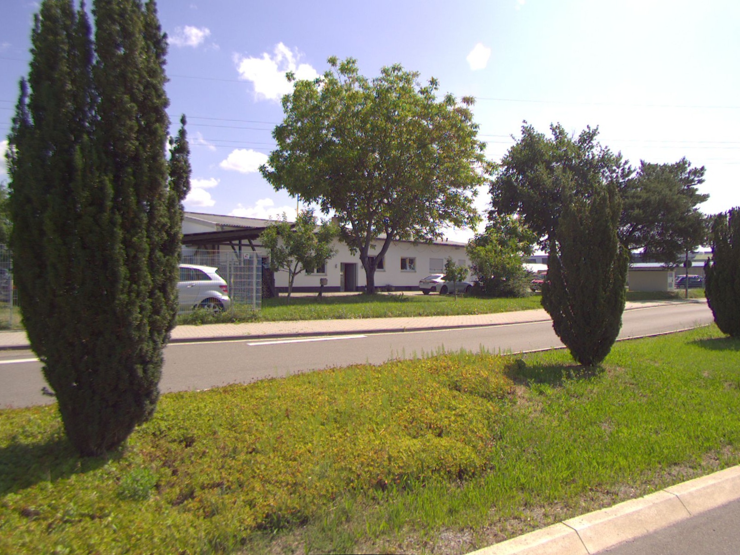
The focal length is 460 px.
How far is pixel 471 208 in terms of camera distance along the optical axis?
22.5 metres

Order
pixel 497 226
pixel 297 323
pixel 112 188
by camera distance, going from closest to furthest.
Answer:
1. pixel 112 188
2. pixel 297 323
3. pixel 497 226

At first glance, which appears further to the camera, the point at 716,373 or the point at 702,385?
the point at 716,373

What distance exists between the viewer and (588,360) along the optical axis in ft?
24.1

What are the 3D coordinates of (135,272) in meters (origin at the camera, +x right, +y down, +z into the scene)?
(-1.59, -0.03, 3.09)

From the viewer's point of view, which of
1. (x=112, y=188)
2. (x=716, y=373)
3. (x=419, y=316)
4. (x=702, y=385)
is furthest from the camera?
(x=419, y=316)

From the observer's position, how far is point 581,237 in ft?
23.5

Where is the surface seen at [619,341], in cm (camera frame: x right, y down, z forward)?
(562, 139, 1026)

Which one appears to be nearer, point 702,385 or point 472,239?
point 702,385

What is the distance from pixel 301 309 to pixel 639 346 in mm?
9043

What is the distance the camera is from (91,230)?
9.47ft

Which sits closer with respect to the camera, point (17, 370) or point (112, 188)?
point (112, 188)

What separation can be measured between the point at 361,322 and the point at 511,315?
6116 millimetres

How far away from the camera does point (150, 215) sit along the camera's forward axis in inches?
125

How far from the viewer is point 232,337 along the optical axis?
10226 mm

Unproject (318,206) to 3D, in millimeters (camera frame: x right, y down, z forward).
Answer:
(-2659, -3562, 23718)

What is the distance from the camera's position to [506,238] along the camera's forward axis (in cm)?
2879

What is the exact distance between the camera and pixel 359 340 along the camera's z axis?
34.2ft

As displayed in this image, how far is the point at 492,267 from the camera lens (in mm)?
27911

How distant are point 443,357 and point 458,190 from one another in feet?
60.4

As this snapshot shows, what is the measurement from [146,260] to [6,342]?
7.49m

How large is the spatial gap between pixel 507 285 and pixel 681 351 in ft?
61.2

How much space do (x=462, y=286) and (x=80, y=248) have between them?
1266 inches
